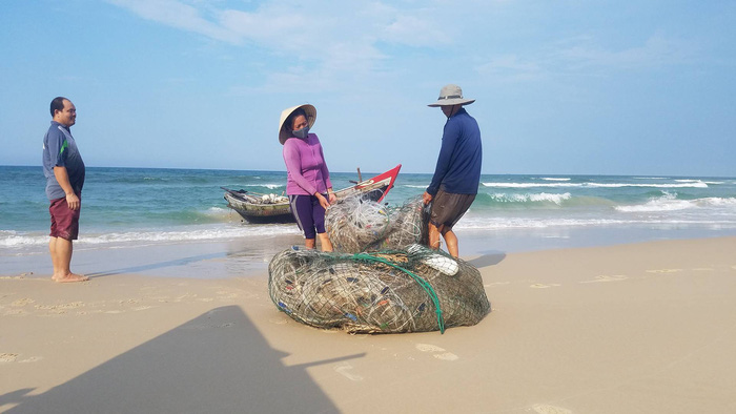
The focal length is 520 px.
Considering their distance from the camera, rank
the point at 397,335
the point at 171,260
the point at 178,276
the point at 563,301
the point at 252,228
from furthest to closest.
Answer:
the point at 252,228
the point at 171,260
the point at 178,276
the point at 563,301
the point at 397,335

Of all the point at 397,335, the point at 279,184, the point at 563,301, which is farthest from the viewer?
the point at 279,184

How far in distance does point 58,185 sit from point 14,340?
2.44m

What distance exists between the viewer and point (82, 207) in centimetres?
1798

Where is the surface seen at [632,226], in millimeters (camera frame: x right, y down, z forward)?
(6840, 503, 13352)

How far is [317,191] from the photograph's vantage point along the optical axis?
5469 millimetres

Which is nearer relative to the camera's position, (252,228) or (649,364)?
(649,364)

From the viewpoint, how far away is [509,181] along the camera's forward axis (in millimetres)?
58031

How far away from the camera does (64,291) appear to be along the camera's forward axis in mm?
5422

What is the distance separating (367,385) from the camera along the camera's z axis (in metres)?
2.92

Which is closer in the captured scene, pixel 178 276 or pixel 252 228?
pixel 178 276

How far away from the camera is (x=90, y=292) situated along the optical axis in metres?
5.38

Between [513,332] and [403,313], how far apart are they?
92 centimetres

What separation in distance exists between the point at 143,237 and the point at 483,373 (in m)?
9.32

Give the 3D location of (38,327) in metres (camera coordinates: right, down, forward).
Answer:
(-2.58, 0.94, 4.04)

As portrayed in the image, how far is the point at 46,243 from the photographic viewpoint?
31.8ft

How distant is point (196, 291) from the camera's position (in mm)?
5461

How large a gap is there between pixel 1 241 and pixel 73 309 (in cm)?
680

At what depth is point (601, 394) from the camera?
279 centimetres

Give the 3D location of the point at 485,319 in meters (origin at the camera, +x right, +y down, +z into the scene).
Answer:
(0.96, 0.93, 4.24)

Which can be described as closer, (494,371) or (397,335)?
(494,371)

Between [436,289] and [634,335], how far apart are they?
4.83 ft

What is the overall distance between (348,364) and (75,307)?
2.97 meters
